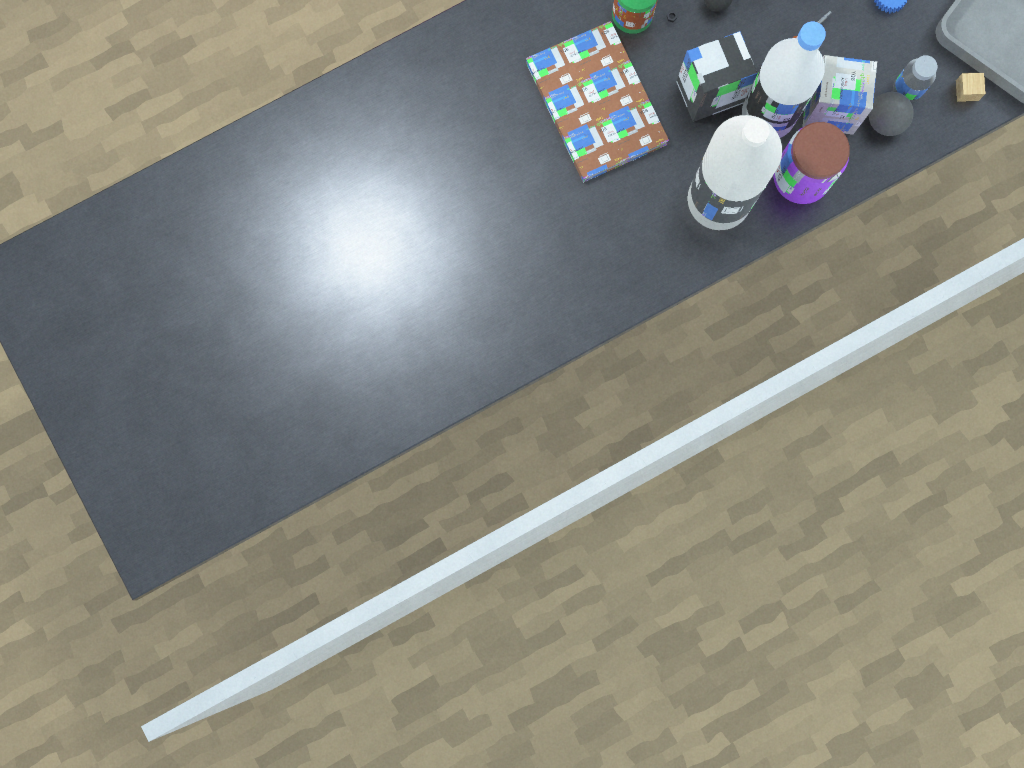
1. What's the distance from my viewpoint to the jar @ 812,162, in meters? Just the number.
1.94
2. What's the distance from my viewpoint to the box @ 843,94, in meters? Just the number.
1.97
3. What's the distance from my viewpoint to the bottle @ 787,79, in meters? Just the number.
1.87
